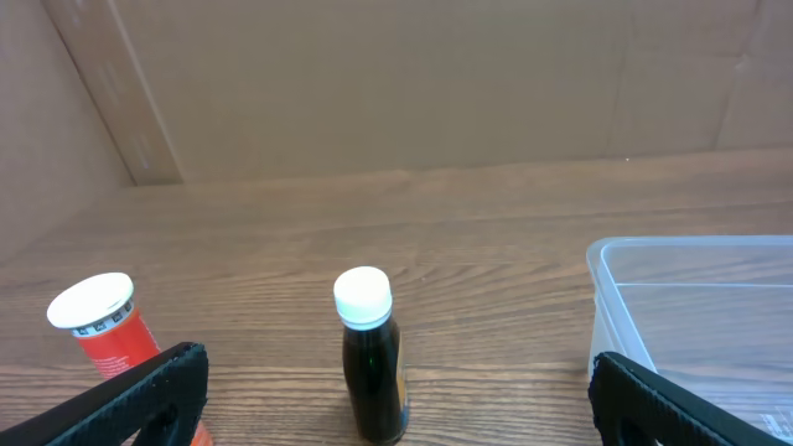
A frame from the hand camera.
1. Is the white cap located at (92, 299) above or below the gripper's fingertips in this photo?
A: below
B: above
B
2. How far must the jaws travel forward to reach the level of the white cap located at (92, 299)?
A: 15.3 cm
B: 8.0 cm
B
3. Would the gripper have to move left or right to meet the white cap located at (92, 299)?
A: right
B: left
B
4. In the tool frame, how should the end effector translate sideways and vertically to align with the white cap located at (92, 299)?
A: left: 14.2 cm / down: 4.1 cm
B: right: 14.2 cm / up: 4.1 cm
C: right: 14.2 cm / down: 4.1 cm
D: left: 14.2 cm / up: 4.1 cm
A
